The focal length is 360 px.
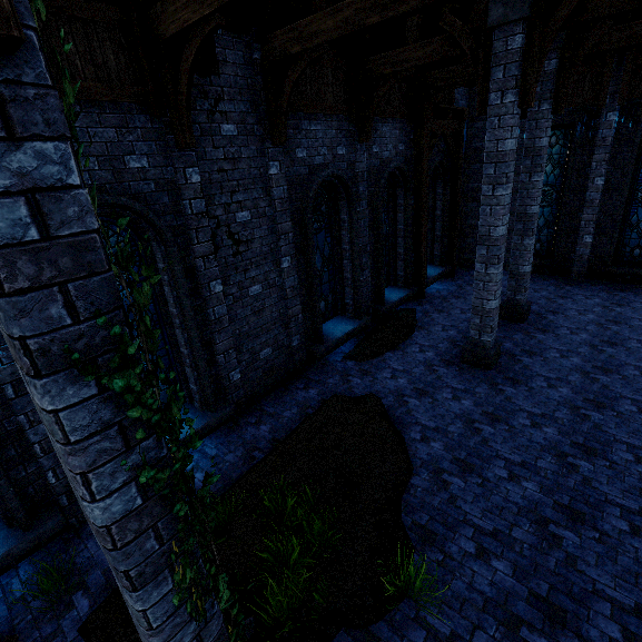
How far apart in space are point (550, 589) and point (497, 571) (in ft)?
1.83

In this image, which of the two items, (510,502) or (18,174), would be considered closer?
(18,174)

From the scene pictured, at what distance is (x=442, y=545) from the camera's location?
488cm

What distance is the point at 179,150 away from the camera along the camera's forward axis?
557 centimetres

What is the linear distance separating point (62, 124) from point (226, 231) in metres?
5.20

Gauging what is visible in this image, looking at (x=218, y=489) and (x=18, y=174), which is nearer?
(x=18, y=174)

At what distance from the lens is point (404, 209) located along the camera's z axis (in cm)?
1134

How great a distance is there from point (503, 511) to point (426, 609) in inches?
74.6

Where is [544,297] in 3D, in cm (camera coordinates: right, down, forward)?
(766, -82, 1220)

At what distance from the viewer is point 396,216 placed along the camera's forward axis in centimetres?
1160

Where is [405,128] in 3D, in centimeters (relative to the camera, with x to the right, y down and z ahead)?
(254, -581, 1056)

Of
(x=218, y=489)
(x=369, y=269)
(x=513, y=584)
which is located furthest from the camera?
(x=369, y=269)

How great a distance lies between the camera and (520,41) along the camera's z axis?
19.7 feet

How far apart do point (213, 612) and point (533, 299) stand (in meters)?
12.7

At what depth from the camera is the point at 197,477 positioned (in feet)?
20.7

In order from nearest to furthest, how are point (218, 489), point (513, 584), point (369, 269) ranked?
point (513, 584)
point (218, 489)
point (369, 269)

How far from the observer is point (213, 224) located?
20.9 feet

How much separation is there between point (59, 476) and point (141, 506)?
14.1ft

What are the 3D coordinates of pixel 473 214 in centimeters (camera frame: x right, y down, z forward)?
(645, -454, 1495)

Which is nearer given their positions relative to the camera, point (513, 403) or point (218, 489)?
point (218, 489)

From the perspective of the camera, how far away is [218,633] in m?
2.92

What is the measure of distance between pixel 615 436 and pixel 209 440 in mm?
7463

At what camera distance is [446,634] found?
400 centimetres
